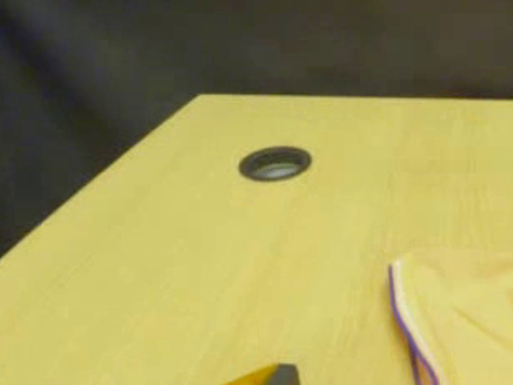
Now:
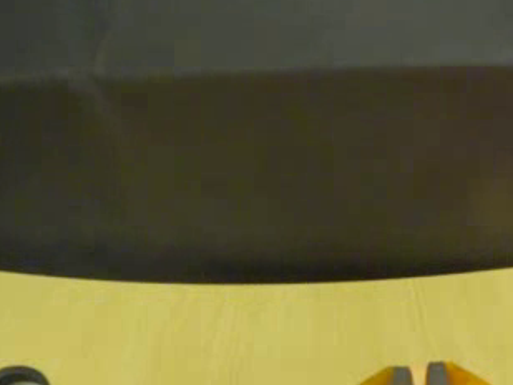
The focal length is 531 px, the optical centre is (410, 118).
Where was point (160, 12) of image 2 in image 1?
out of view
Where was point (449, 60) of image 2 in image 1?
out of view
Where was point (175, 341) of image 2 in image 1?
[418, 128]
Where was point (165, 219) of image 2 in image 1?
[413, 44]
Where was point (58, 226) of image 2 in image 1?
[314, 53]
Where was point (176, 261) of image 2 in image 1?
[415, 82]
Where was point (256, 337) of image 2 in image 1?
[486, 127]
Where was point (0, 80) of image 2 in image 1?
out of view
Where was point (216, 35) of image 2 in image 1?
out of view
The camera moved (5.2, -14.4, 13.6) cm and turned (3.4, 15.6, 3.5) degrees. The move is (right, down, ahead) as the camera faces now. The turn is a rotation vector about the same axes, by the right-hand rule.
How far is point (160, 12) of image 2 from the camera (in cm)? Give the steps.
In image 1: out of view, so can't triangulate
Depth ≈ 33.9 cm
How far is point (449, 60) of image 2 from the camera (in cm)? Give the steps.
In image 1: out of view, so can't triangulate
Depth ≈ 36.9 cm
